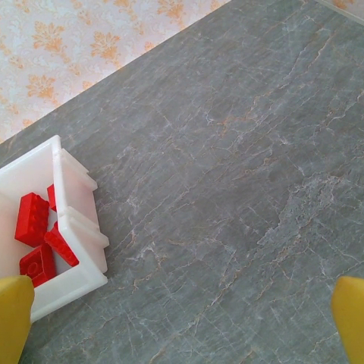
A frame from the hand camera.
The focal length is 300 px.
> Looking at the image, how far left or right of the fingertips is the red bin seen at (x=81, y=228)?
(1) 10.2 cm right
(2) 10.2 cm left
(2) 10.2 cm left
> Find the depth of the red bin seen at (x=81, y=228).
(1) 8.0 cm
(2) 29.5 cm
(3) 4.1 cm
(4) 15.3 cm
(2) 29.5 cm
